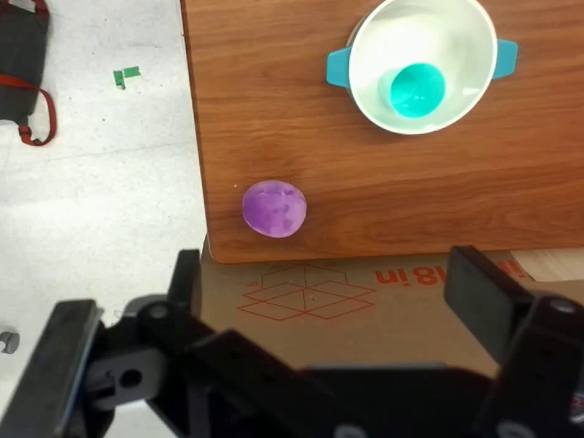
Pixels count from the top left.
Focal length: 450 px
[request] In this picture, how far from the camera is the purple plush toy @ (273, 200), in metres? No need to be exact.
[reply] roughly 0.46 m
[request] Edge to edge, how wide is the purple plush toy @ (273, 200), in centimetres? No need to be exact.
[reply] roughly 7 cm
